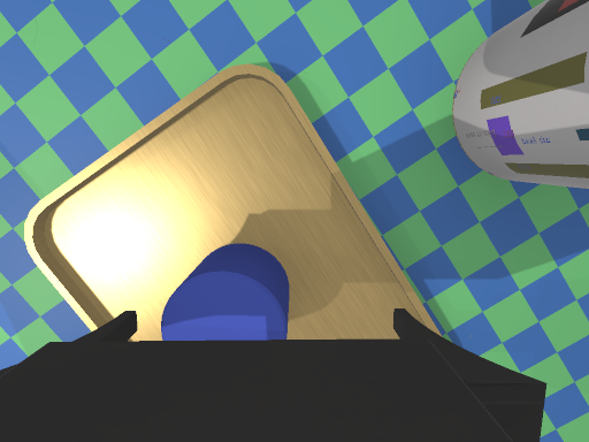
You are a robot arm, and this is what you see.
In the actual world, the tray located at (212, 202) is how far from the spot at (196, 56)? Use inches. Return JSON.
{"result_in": 2.5}
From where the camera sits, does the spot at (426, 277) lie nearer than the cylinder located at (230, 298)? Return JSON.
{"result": false}
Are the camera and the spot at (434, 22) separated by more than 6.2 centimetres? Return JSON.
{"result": true}
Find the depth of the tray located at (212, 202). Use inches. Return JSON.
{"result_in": 5.9}
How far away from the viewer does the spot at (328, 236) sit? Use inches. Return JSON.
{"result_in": 6.0}
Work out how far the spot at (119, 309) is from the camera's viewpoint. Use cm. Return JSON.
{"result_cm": 15.9}
